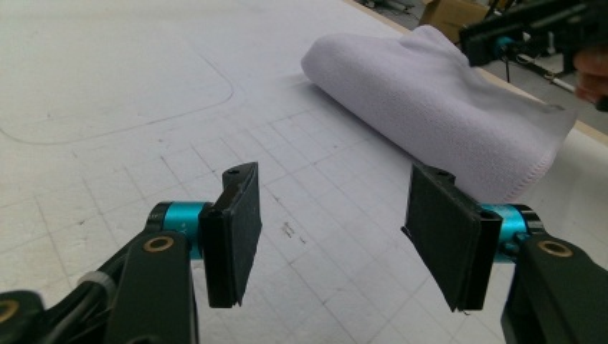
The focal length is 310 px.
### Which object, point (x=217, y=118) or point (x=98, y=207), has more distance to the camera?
It would be point (x=217, y=118).

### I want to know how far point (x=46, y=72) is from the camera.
Its depth is about 21.0 centimetres.

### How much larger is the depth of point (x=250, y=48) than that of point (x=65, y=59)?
8.4 centimetres farther.

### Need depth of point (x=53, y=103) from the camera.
It's about 19.0 centimetres away.

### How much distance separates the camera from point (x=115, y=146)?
17.7 centimetres, roughly.

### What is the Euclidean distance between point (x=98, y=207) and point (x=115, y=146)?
Estimated: 4.4 centimetres.

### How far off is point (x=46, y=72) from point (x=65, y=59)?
About 2.1 centimetres, straight-line.

